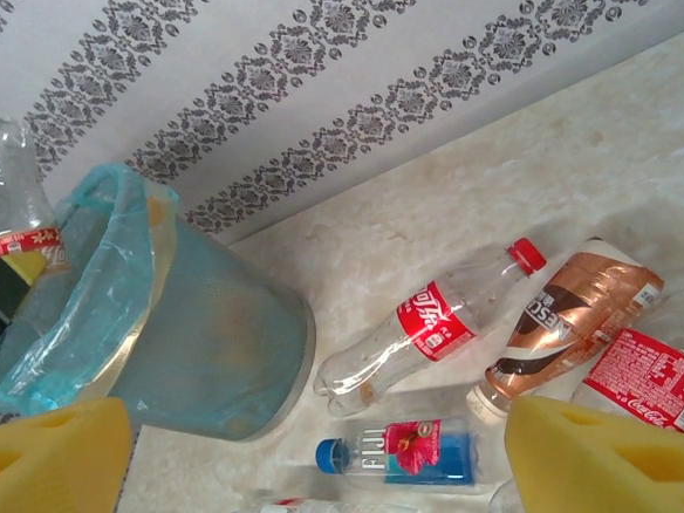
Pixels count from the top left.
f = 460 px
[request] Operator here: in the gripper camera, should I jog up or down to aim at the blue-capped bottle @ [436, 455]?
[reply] Down
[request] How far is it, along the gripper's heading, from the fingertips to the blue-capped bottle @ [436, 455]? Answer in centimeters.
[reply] 16.9 cm
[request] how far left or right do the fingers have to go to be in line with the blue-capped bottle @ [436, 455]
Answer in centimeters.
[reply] 9.0 cm to the right
